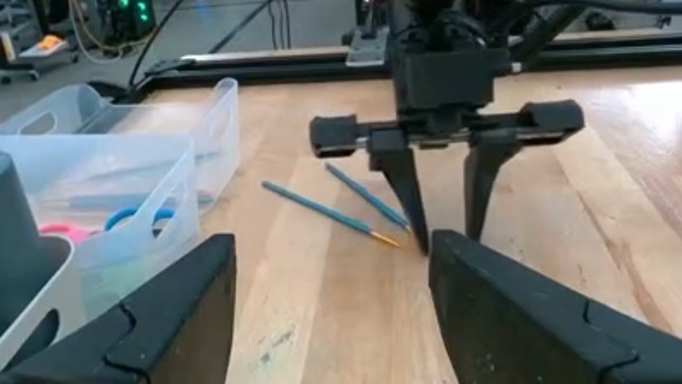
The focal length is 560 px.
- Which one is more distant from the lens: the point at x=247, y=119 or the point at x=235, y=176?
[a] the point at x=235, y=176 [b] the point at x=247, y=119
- [b]
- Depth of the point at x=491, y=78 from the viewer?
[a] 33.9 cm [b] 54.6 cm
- [a]
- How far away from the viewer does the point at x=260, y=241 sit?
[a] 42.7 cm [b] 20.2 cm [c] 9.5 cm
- [a]
